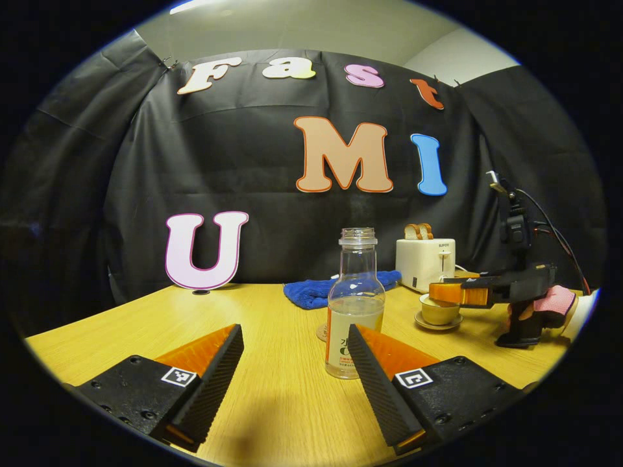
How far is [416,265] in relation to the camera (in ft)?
1.67

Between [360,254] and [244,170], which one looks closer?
[360,254]

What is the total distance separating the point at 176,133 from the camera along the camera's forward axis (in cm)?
59.5

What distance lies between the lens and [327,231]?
67.9 cm

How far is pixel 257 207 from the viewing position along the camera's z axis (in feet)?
2.15

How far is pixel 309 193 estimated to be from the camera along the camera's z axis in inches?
26.37

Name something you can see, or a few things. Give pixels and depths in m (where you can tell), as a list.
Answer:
- teacup [439, 312]: 0.262 m
- clear water bottle [355, 304]

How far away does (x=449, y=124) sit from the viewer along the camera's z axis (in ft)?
2.46

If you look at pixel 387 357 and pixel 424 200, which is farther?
pixel 424 200

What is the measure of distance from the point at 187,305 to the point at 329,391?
40.9 cm

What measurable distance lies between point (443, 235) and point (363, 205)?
37.6 cm

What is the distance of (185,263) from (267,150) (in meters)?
0.51

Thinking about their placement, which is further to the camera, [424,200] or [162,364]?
[424,200]

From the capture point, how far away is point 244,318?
0.37 m

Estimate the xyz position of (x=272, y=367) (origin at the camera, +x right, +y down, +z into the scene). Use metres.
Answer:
(-0.045, 0.192, 0.208)

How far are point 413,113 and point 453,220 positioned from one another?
0.57 meters

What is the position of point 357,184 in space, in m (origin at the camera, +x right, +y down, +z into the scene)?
(0.158, -0.190, 0.682)

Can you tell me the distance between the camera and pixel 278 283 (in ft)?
2.21
